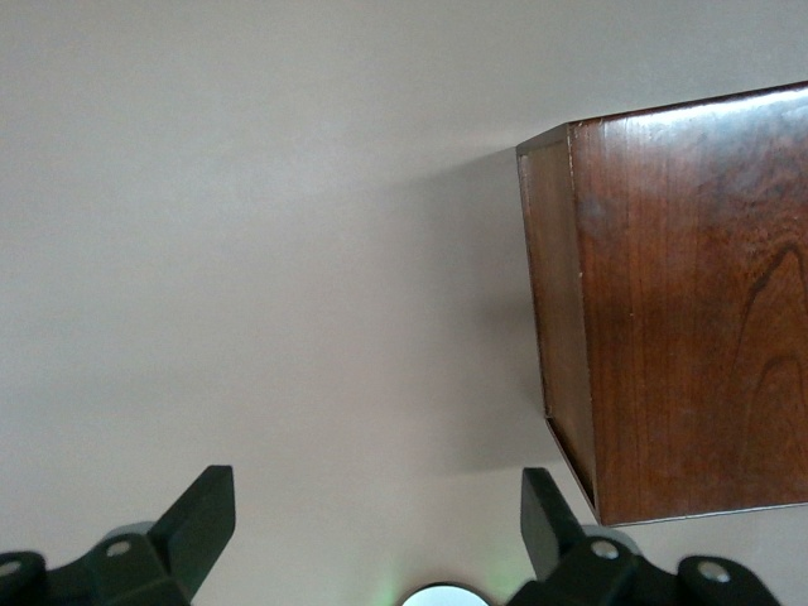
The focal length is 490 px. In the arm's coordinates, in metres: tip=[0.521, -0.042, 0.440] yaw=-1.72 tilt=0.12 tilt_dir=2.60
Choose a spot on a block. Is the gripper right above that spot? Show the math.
Block: at (665, 213)
Going straight down, the gripper lands at: (416, 286)
Error right in the picture ≈ 0.197 m
Error up in the picture ≈ 0.087 m
Picture right, in the arm's axes = (cos(yaw), sin(yaw)) = (cos(-1.72), sin(-1.72)) = (-0.149, -0.989)
Picture up, in the arm's axes = (-sin(yaw), cos(yaw)) = (0.989, -0.149)
Move = error right × picture right + error up × picture up = 0.197 × (-0.149, -0.989) + 0.087 × (0.989, -0.149) = (0.057, -0.208) m
New position = tip + move = (0.521, -0.042) + (0.057, -0.208) = (0.578, -0.250) m
Length of the move = √(0.057² + (-0.208)²) = 0.216 m
Lined up (within 0.02 m)? 0.216 ≥ 0.02, so no
